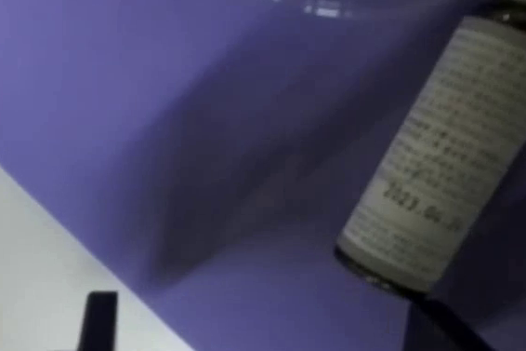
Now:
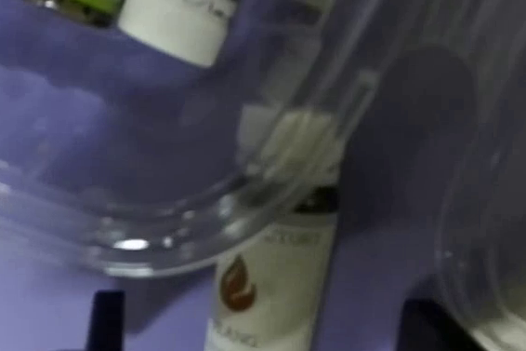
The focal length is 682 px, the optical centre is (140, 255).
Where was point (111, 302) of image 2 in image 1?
on the gripper
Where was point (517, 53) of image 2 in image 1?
out of view
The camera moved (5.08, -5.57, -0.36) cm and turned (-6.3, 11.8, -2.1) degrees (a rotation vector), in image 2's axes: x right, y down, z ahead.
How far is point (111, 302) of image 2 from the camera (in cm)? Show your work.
Match in image 1: it moves with the camera, so can't triangulate
Estimated depth ≈ 15.4 cm
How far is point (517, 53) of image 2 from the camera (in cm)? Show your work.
Match in image 1: out of view, so can't triangulate
Estimated depth ≈ 15.2 cm
